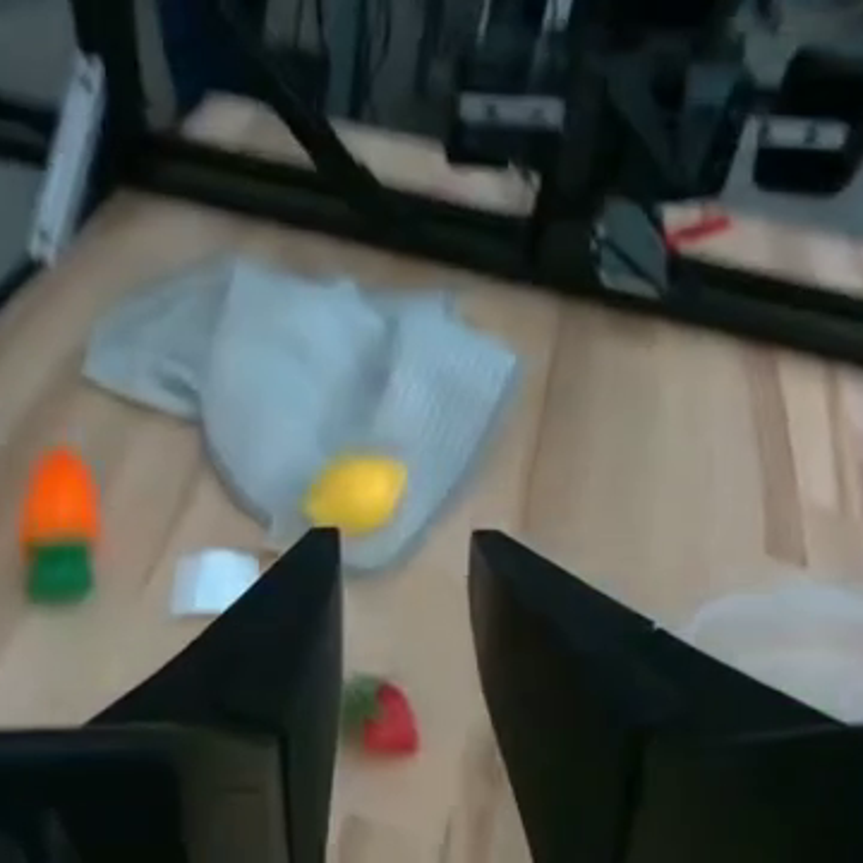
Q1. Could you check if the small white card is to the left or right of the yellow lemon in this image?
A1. Left

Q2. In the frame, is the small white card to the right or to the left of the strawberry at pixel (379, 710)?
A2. Left

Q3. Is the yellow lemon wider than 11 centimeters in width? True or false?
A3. False

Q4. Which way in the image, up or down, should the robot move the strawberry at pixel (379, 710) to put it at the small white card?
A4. Up

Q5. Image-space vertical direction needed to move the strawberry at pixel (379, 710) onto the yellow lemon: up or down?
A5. Up

